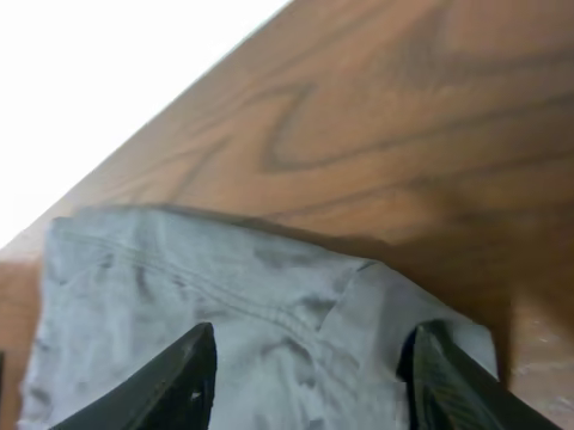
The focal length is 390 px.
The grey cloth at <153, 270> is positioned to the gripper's left.
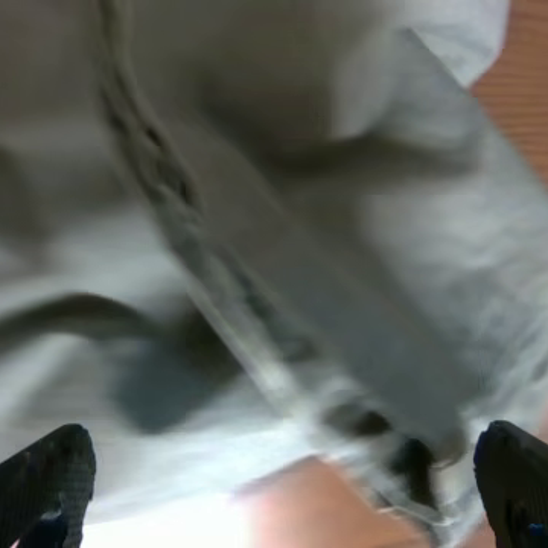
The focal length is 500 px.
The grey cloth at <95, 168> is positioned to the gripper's left.
